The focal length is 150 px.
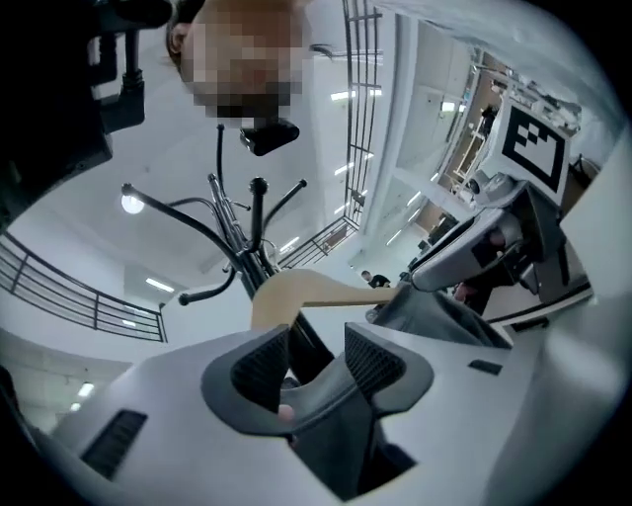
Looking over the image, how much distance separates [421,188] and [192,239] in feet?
20.113

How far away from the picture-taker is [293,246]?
725.7 cm

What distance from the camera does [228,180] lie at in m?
3.647

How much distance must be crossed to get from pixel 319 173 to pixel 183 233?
519.2 cm

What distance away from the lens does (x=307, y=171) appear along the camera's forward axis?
507.4 centimetres

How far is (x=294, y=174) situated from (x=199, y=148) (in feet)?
10.041

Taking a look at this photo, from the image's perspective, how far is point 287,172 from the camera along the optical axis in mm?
4669

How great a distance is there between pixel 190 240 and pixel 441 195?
21.110 feet

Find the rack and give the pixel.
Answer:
(253, 248)

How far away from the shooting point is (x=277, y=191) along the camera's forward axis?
16.334 ft

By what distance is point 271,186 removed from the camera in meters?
4.687

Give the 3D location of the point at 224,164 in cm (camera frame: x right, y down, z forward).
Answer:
(-245.7, -237.6, 327.0)

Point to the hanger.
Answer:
[306, 291]

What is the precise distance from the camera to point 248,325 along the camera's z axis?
2061 millimetres

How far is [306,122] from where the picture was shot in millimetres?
3681

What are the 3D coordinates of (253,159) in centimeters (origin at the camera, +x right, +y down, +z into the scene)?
(-182.1, -270.0, 369.1)
